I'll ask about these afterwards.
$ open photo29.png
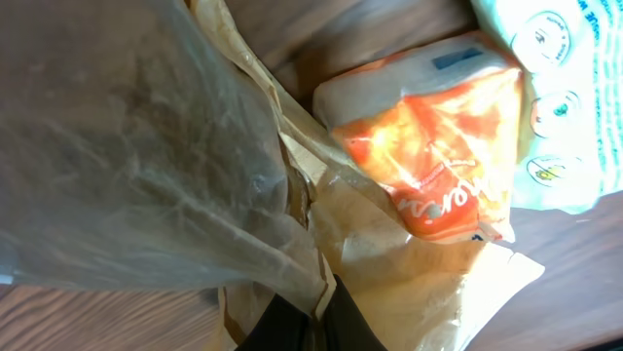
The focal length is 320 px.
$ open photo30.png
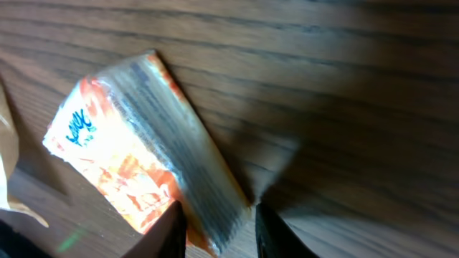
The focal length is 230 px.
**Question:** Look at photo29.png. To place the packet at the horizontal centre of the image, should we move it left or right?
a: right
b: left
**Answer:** b: left

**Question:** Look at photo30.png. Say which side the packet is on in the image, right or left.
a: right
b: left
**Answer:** b: left

